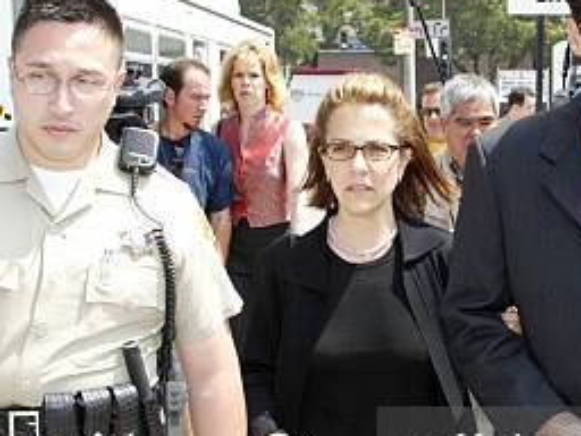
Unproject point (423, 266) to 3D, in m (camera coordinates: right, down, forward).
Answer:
(0.31, 0.12, 3.82)

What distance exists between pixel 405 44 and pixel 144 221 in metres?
22.8

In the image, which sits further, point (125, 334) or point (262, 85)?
point (262, 85)

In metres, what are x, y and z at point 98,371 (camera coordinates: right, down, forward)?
(-0.37, 0.30, 3.13)

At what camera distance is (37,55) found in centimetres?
313

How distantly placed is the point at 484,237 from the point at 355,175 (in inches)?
20.5

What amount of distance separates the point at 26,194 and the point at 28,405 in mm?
418

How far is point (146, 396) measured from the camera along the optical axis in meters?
3.14

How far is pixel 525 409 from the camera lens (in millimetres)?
3233

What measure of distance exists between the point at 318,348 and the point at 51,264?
2.76 ft

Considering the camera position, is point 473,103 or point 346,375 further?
point 473,103

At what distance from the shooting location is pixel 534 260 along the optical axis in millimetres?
3277

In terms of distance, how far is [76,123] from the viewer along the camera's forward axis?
315 centimetres

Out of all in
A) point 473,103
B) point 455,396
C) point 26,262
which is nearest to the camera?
point 26,262

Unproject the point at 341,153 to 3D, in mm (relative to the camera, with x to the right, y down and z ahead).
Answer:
(121, -153, 3856)

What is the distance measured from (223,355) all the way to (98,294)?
1.10 ft

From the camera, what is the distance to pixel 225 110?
298 inches

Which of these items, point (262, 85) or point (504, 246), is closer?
point (504, 246)

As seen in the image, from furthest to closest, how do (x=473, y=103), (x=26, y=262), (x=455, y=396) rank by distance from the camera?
(x=473, y=103)
(x=455, y=396)
(x=26, y=262)

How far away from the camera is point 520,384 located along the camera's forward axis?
3.23m

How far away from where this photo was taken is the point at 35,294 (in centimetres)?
309

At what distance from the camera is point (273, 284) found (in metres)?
3.85

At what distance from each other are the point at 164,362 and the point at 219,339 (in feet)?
0.40
